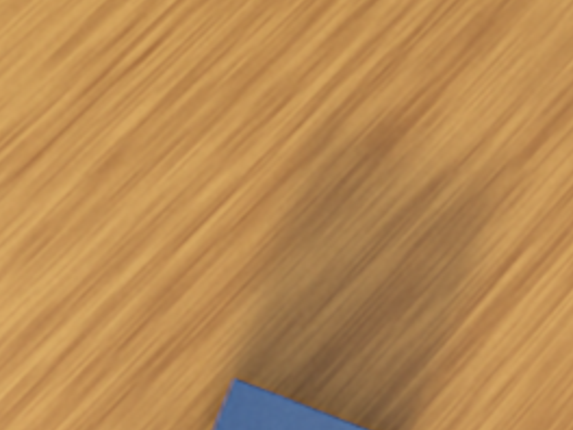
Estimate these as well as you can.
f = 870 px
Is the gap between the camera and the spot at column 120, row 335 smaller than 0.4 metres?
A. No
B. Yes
B.

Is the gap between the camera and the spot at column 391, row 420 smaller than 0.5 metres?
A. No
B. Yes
B.

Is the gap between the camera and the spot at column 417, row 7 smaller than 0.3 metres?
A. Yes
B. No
A.

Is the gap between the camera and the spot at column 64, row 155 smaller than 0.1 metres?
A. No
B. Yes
A.

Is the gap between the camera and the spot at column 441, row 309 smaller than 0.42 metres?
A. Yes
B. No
A.

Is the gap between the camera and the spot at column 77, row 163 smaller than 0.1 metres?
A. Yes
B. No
B.

